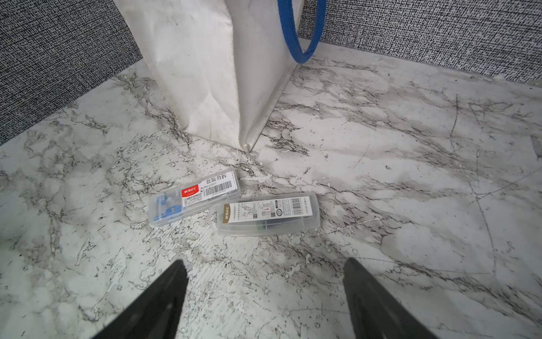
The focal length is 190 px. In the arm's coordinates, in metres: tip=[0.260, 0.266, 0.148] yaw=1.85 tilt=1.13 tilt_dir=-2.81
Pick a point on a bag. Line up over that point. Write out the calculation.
Bag: at (213, 47)
Where the gripper would land: (278, 299)
Offset right in the picture ≈ -0.059 m
Offset up in the picture ≈ 0.216 m
Picture right, in the arm's axes = (cos(yaw), sin(yaw)) = (cos(1.85), sin(1.85)) = (-0.276, 0.961)
Picture up, in the arm's axes = (-sin(yaw), cos(yaw)) = (-0.961, -0.276)
Move = offset right × picture right + offset up × picture up = -0.059 × (-0.276, 0.961) + 0.216 × (-0.961, -0.276) = (-0.191, -0.116) m
Target = tip + move = (0.260, 0.266) + (-0.191, -0.116) = (0.069, 0.150) m
Length of the move = √((-0.191)² + (-0.116)²) = 0.223 m
Lined up before the move (within 0.02 m)? 0.223 ≥ 0.02, so no
